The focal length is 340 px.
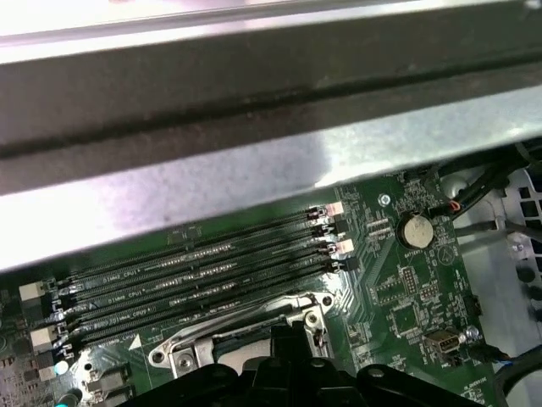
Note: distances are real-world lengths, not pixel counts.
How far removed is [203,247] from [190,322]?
0.129ft

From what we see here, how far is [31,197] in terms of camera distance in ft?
0.101

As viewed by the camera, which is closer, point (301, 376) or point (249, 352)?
point (301, 376)

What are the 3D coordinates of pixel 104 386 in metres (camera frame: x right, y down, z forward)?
(-0.078, 0.084, 0.157)

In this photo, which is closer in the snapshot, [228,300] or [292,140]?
[292,140]

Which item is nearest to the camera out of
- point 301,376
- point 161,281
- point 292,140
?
point 292,140

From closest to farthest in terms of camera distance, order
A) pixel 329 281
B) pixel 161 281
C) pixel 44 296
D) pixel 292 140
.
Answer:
pixel 292 140 < pixel 44 296 < pixel 161 281 < pixel 329 281

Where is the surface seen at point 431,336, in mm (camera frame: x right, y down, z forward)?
(97, 77, 199)

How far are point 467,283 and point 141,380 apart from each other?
7.87 inches

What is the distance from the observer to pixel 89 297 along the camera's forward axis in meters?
0.163

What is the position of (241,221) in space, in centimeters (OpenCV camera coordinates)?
(-1.5, 0.8, 18.3)

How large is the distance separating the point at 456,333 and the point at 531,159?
0.123 metres

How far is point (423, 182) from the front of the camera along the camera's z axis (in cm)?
21.2

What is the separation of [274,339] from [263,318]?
0.142 ft

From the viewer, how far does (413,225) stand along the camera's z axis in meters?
0.201

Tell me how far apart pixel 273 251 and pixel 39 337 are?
0.373ft

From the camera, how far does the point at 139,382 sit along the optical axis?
0.166 m

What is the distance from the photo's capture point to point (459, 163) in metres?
0.237

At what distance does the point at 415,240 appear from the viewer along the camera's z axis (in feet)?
0.656

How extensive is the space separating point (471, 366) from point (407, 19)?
234 millimetres

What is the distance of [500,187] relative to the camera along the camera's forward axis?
9.50 inches

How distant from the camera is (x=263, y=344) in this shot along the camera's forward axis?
177 millimetres
